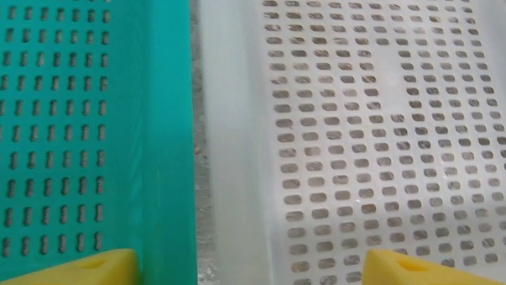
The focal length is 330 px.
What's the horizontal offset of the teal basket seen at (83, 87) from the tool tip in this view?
96 millimeters to the left, more or less.

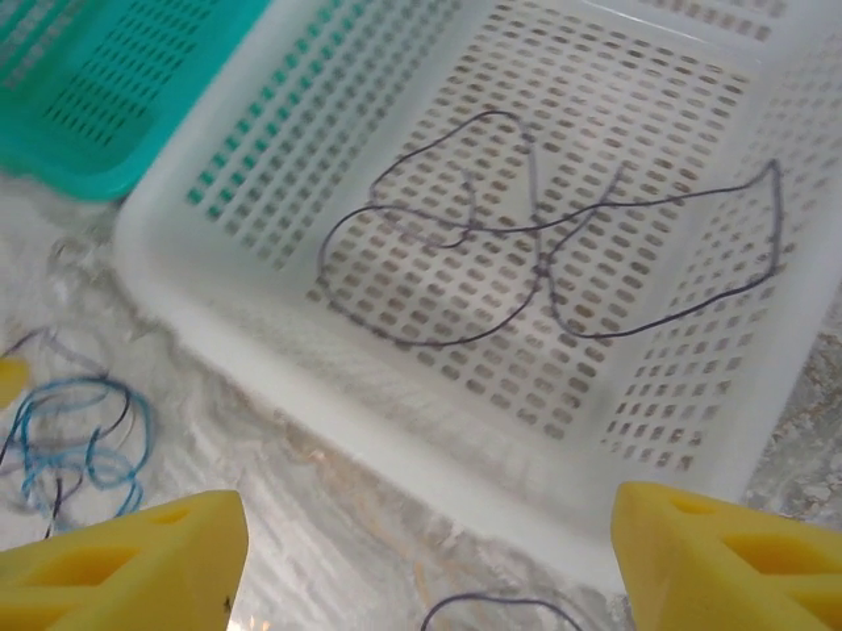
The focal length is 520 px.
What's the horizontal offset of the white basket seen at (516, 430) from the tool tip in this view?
49 millimeters to the right, more or less.

